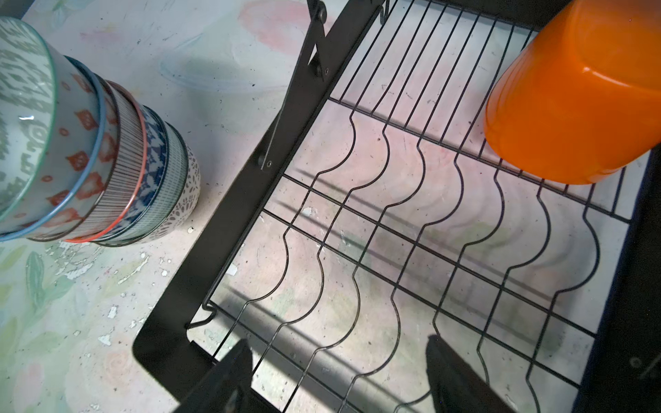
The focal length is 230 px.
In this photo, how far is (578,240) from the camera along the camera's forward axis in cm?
19.9

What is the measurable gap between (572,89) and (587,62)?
14 mm

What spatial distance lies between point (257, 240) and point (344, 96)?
0.175m

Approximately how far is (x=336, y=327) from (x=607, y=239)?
0.241 meters

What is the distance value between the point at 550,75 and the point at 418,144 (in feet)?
0.323

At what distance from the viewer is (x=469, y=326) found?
0.614 feet

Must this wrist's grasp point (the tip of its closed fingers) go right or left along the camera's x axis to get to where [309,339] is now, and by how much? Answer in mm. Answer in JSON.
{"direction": "left", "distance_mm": 23}

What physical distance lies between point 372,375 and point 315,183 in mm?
170

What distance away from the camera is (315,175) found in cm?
24.2

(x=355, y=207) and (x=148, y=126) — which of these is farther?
(x=355, y=207)

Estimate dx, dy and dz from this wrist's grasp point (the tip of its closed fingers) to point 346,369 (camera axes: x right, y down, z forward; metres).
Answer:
(0.010, 0.073, 0.107)

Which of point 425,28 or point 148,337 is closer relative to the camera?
point 148,337

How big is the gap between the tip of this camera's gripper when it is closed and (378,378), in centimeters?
13.4

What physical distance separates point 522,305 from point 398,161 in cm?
15.6

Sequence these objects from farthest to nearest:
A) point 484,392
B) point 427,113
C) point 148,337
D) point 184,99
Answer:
point 184,99, point 427,113, point 148,337, point 484,392

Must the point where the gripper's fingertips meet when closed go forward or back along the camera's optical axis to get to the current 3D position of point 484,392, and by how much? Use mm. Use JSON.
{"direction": "back", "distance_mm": 29}

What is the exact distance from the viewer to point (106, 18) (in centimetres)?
35.5

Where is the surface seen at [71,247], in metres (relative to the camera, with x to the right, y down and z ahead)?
(-0.304, 0.033, 0.267)

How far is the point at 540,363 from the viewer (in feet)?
0.605

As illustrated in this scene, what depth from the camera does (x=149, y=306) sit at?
239 millimetres

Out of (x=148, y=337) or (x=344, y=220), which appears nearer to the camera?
(x=148, y=337)

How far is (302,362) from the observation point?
0.678 feet

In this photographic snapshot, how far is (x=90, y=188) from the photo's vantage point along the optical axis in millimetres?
140

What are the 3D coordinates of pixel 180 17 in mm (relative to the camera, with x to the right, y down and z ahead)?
(-225, -267, 335)

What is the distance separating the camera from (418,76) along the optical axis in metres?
0.247

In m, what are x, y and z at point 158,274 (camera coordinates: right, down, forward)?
(-0.188, 0.058, 0.246)

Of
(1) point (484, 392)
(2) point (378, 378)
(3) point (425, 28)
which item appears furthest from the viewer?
(3) point (425, 28)
